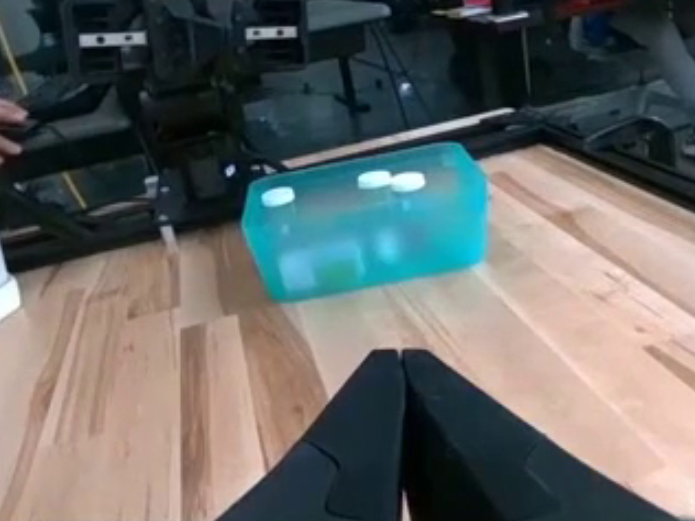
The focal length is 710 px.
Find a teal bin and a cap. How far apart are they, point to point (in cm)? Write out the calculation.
Teal bin: at (361, 223), depth ≈ 51.0 cm
Cap: at (372, 179), depth ≈ 56.0 cm
Gap in the image plane ≈ 3.8 cm
Depth gap = 56.0 − 51.0 = 5.0 cm
Straight-line distance = √(gap in the image plane² + depth gap²) = √(3.8² + 5.0²) = 6.3 cm
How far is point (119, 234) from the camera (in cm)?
70.7
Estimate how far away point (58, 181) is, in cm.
105.2
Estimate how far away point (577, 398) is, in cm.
36.7
